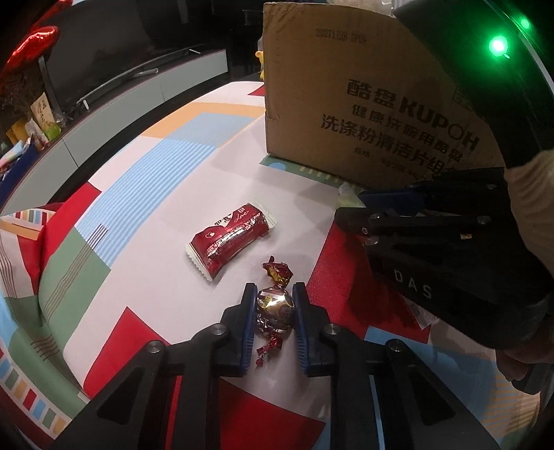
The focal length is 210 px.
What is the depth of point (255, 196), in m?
0.176
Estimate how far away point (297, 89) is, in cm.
13.3
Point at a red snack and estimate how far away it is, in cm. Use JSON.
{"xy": [214, 245], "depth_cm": 12.8}
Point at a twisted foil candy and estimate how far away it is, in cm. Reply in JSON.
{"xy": [274, 302], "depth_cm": 10.7}
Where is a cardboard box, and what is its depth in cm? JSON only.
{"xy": [360, 105], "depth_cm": 12.1}
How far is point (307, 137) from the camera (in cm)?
16.6
